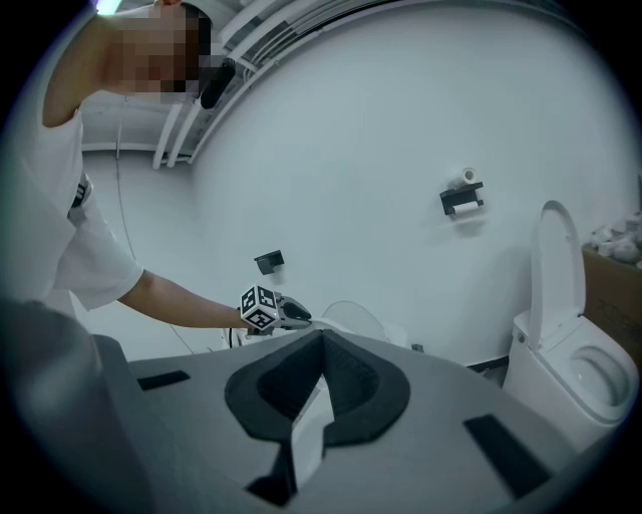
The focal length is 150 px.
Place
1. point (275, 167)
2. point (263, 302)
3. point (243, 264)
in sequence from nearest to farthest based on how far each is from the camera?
point (263, 302) → point (275, 167) → point (243, 264)

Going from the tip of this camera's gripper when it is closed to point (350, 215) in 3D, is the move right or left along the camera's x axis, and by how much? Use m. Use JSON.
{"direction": "right", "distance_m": 0.153}

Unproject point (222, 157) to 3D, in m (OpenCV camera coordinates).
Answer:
(-0.957, -0.929, 1.146)

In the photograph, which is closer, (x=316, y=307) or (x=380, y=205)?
(x=380, y=205)

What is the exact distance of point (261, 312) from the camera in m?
0.313

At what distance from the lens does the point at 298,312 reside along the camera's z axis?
0.438 metres

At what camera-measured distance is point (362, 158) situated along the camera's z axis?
0.669 metres

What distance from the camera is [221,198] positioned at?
1.240 m

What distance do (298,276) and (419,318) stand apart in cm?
77.3

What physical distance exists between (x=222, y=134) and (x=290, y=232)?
1.325 metres

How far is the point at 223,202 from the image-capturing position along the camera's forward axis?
1237mm

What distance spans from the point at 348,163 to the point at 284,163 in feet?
1.397

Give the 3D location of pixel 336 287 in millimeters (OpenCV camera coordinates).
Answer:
(85, 199, 885)

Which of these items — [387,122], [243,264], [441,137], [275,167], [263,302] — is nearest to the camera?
[263,302]

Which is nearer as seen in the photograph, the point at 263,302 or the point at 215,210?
the point at 263,302

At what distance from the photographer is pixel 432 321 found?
2.184 ft

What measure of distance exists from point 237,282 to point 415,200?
1.573m

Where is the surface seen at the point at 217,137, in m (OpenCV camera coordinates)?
(-1.090, -1.216, 1.145)

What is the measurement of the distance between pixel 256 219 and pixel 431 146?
1.164 m

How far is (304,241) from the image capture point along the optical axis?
3.011ft

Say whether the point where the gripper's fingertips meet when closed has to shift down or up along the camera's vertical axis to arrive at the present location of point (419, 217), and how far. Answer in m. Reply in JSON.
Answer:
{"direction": "up", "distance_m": 0.223}

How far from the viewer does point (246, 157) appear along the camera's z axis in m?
1.004

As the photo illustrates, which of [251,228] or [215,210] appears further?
[215,210]

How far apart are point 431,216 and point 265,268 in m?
1.008

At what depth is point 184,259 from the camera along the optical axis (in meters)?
1.321

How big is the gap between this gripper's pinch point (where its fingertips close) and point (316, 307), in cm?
93.3

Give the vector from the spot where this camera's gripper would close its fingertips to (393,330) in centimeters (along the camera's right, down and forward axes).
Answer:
(29.6, 25.7, 43.4)
